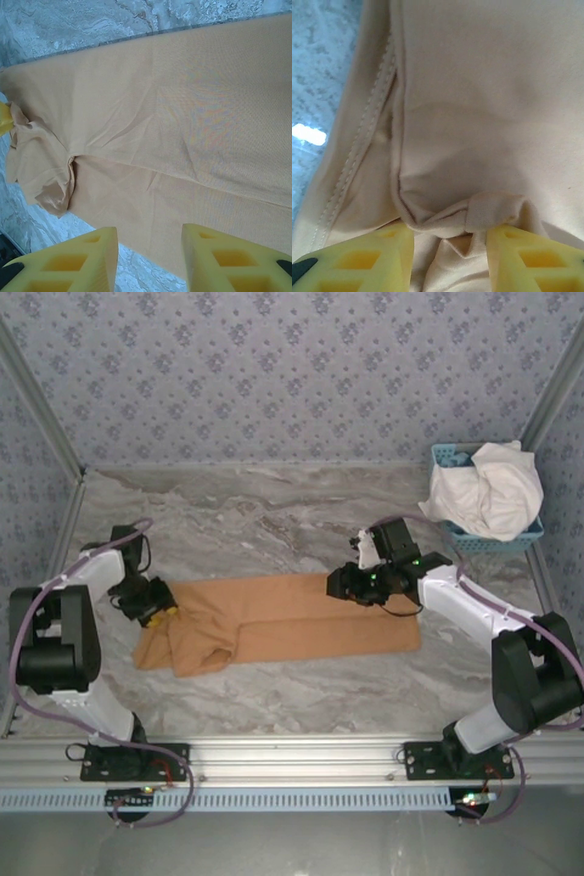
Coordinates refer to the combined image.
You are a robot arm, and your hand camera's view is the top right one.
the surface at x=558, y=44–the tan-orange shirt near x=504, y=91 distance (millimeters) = 24
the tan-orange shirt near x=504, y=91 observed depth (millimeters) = 84
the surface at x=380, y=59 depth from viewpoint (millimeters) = 74
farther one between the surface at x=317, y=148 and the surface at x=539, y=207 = surface at x=539, y=207
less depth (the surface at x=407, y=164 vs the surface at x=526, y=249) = surface at x=526, y=249
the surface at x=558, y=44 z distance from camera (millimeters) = 80
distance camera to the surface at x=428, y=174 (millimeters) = 93
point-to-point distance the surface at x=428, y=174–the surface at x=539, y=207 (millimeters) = 54
